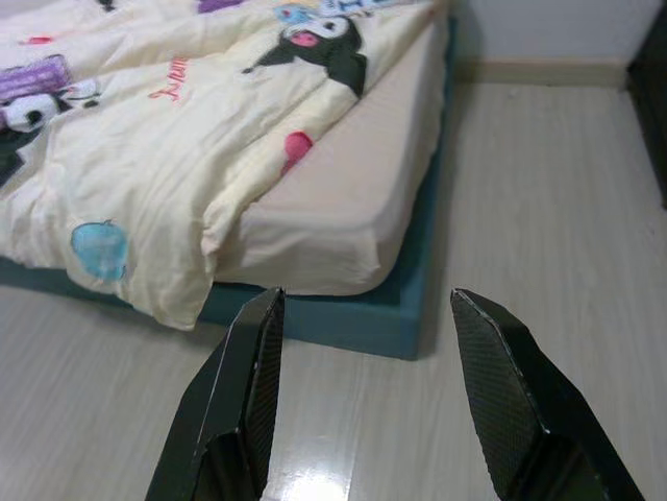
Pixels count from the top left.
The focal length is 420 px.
**What's the z-distance of point (414, 61) from the camera?**
27.0 inches

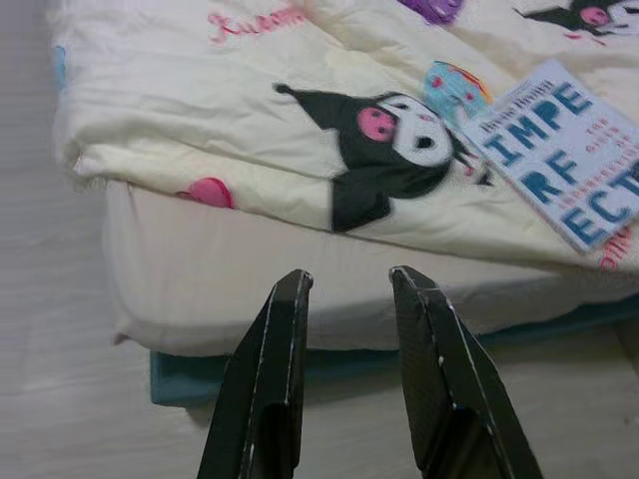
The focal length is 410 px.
**What's the z-distance of point (238, 184) from the camera?**
16.5 inches

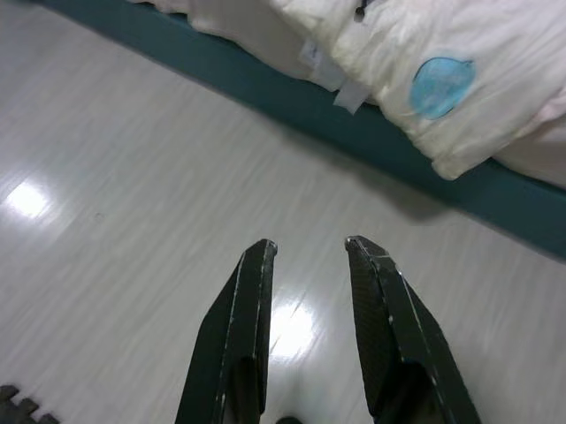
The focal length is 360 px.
**What's the z-distance of point (219, 207) from the camera?**
32.4 inches

